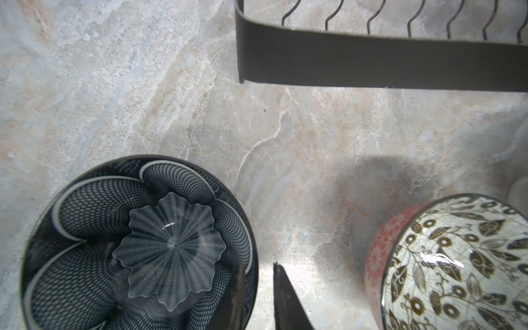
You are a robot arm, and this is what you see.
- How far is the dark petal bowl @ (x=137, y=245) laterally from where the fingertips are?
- left 3.4 in
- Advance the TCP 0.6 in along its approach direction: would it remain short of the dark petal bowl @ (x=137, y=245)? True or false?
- true
